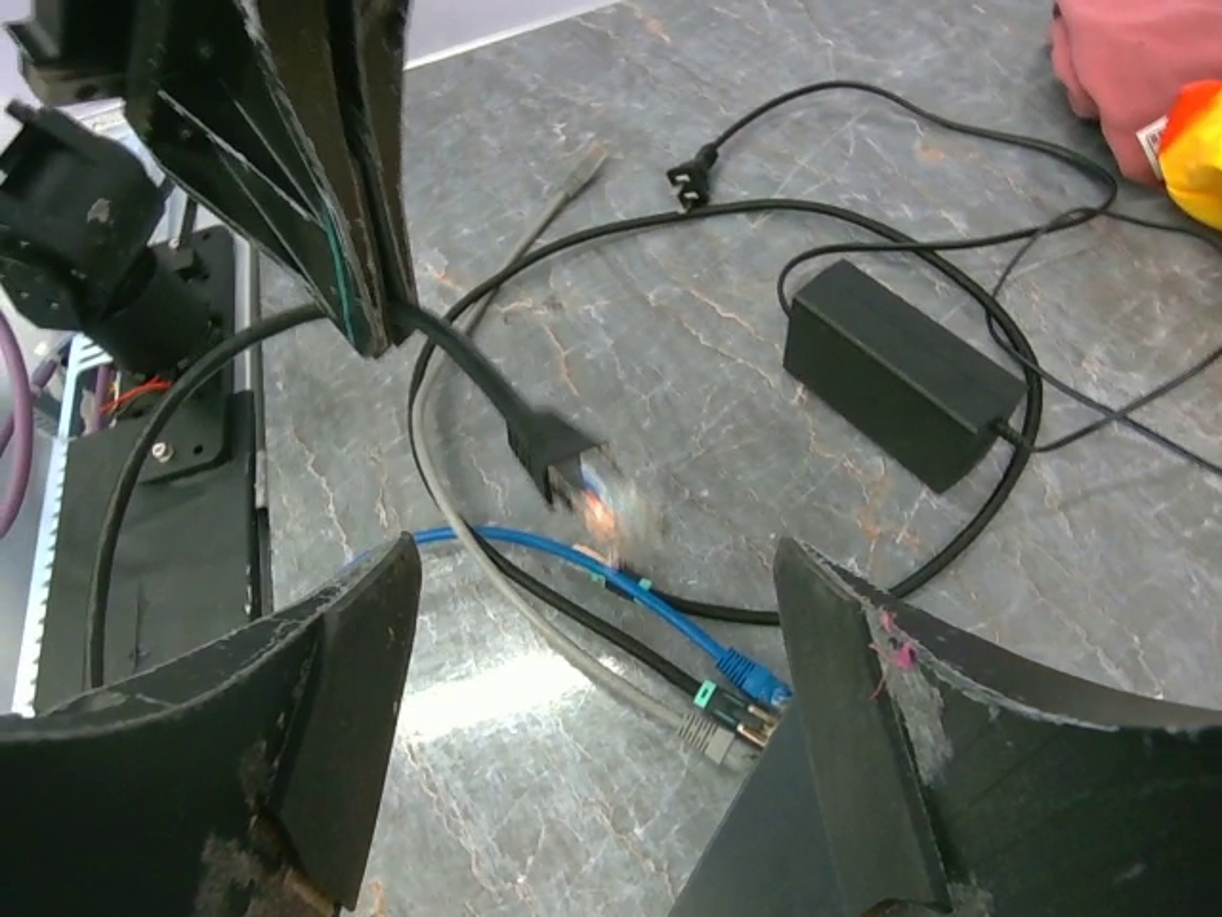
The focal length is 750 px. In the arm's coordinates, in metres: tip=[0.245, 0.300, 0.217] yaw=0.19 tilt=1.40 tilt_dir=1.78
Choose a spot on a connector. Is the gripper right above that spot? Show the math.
Connector: at (749, 677)
Spot straight below the gripper: (597, 564)
Gap right in the picture: about 0.039 m
Gap up in the picture: about 0.022 m (as if seen from straight overhead; perspective puts the point's pixel below the landing spot)
Picture right, in the arm's axes = (cos(yaw), sin(yaw)) = (cos(0.19), sin(0.19)) = (0.982, 0.189)
Picture up, in the arm's axes = (-sin(yaw), cos(yaw)) = (-0.189, 0.982)
Move = gap right * picture right + gap up * picture up = 0.039 * (0.982, 0.189) + 0.022 * (-0.189, 0.982) = (0.034, 0.029) m
Goal = tip + move = (0.245, 0.300) + (0.034, 0.029) = (0.279, 0.329) m
Length of the move = sqrt(0.034^2 + 0.029^2) = 0.045 m
Lined up (within 0.02 m)? 0.045 >= 0.02, so no
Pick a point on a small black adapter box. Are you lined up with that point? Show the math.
Small black adapter box: at (913, 386)
Spot straight below the gripper: (597, 564)
Gap right in the picture: about 0.119 m
Gap up in the picture: about 0.130 m
Picture right, in the arm's axes = (cos(yaw), sin(yaw)) = (cos(0.19), sin(0.19)) = (0.982, 0.189)
Picture up, in the arm's axes = (-sin(yaw), cos(yaw)) = (-0.189, 0.982)
Move = gap right * picture right + gap up * picture up = 0.119 * (0.982, 0.189) + 0.130 * (-0.189, 0.982) = (0.092, 0.150) m
Goal = tip + move = (0.245, 0.300) + (0.092, 0.150) = (0.337, 0.450) m
Length of the move = sqrt(0.092^2 + 0.150^2) = 0.176 m
Lined up (within 0.02 m)? 0.176 >= 0.02, so no
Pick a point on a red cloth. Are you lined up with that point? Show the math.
Red cloth: at (1127, 56)
Spot straight below the gripper: (597, 564)
Gap right in the picture: about 0.267 m
Gap up in the picture: about 0.321 m
Picture right, in the arm's axes = (cos(yaw), sin(yaw)) = (cos(0.19), sin(0.19)) = (0.982, 0.189)
Picture up, in the arm's axes = (-sin(yaw), cos(yaw)) = (-0.189, 0.982)
Move = gap right * picture right + gap up * picture up = 0.267 * (0.982, 0.189) + 0.321 * (-0.189, 0.982) = (0.202, 0.366) m
Goal = tip + move = (0.245, 0.300) + (0.202, 0.366) = (0.447, 0.666) m
Length of the move = sqrt(0.202^2 + 0.366^2) = 0.418 m
Lined up (within 0.02 m)? 0.418 >= 0.02, so no
